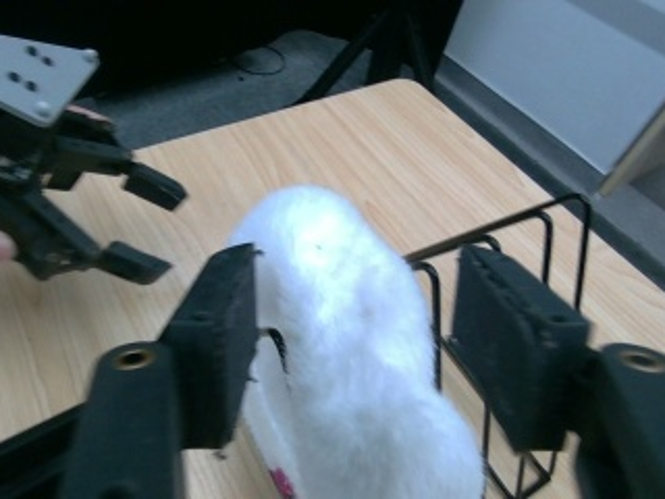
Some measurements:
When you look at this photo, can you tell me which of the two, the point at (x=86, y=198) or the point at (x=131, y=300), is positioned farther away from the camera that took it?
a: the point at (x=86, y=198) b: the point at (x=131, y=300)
a
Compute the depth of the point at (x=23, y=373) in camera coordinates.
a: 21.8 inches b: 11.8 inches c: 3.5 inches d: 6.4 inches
b
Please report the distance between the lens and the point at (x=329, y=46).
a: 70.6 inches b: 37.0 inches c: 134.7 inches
a
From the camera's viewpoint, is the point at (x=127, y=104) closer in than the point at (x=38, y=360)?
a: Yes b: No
b
